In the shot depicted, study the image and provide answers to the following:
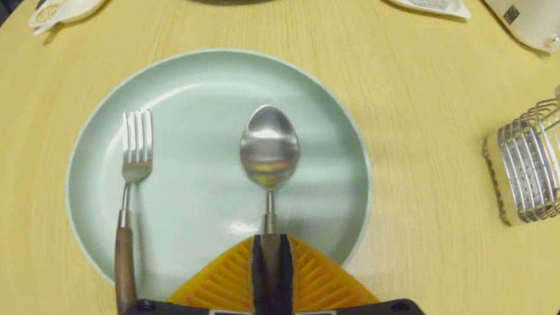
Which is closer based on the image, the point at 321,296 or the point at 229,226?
the point at 321,296

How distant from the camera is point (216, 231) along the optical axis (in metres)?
0.17

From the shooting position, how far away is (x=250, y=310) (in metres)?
0.08

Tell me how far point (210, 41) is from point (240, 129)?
0.12m

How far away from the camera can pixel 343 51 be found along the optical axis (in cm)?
23.4

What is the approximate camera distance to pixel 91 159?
6.42 inches

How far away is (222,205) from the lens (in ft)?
0.57

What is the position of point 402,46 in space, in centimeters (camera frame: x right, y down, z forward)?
(12.8, -12.6, 24.0)

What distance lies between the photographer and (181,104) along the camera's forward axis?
7.71 inches

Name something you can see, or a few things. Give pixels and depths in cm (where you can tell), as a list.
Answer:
- brown wooden handle (124, 261): 12.9 cm
- silver metal spoon (270, 146): 17.4 cm
- round pale-wood bench (403, 74): 22.6 cm
- large pale green round plate (200, 91): 19.9 cm
- silver wire cutlery holder (551, 154)

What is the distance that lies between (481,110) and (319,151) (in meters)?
0.18

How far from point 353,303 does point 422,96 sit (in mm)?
207

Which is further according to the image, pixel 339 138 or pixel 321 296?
pixel 339 138

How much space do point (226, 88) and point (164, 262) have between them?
152mm

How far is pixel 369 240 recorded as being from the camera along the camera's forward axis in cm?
17.1

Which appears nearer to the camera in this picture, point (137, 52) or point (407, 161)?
point (407, 161)

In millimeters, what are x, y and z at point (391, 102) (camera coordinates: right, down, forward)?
(94, -50, 213)

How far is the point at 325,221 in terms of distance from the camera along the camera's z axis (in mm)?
170
